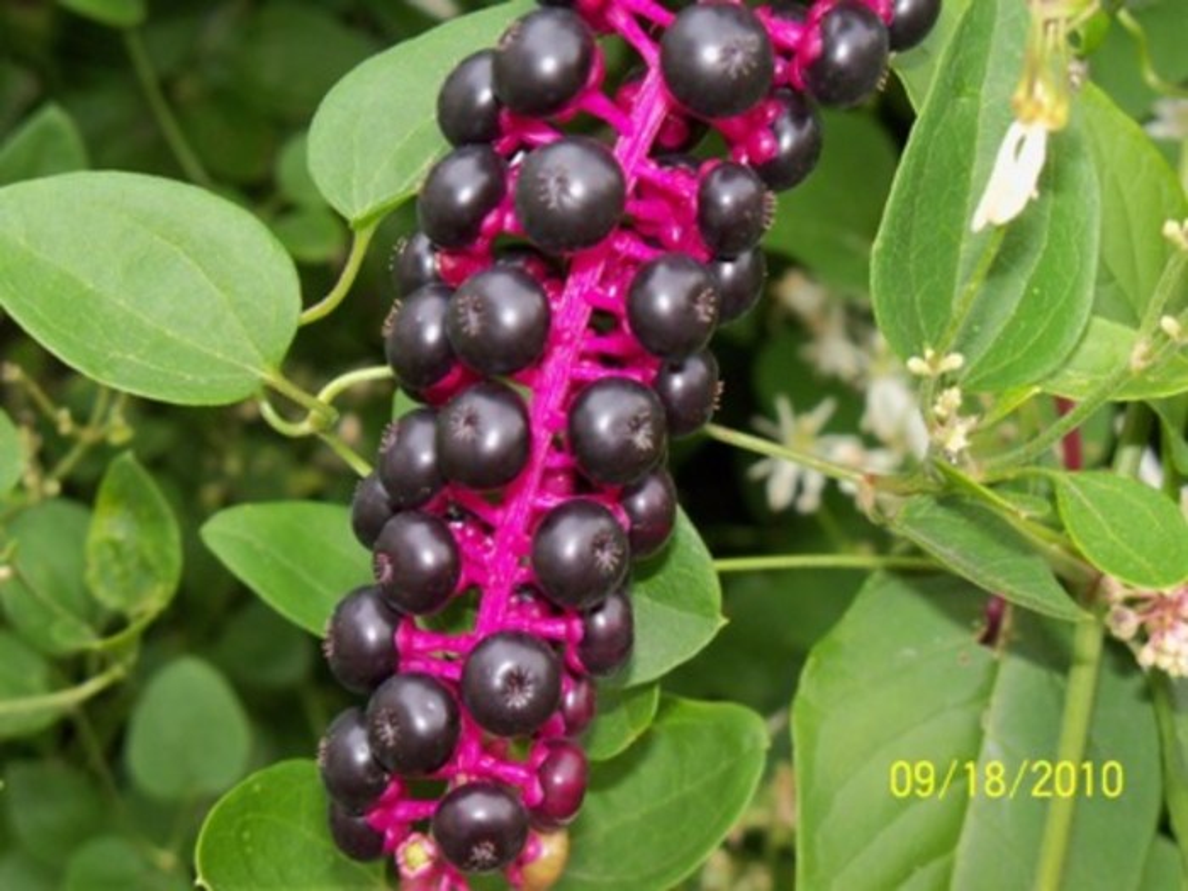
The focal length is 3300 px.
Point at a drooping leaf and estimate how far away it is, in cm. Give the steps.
Position in the image: (291, 555)
Edge pixels: (207, 521), (365, 582)
Apparent span = sqrt((365 - 207)^2 + (582 - 521)^2) = 169 px
Real span: about 1.5 cm
Distance = focal length * real span / apparent span = 3300 * 1.5 / 169 = 29.3 cm
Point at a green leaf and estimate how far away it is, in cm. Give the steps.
Position in the image: (963, 730)
Edge pixels: (793, 713), (1156, 795)
Apparent span = sqrt((1156 - 793)^2 + (795 - 713)^2) = 372 px
Real span: about 3.4 cm
Distance = focal length * real span / apparent span = 3300 * 3.4 / 372 = 30.2 cm
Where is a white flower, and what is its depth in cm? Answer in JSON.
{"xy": [1014, 175], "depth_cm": 25.3}
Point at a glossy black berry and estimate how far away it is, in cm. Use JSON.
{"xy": [569, 194], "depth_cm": 24.4}
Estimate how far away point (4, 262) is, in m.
0.273
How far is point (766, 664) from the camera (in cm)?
39.1
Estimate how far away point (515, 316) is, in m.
0.245
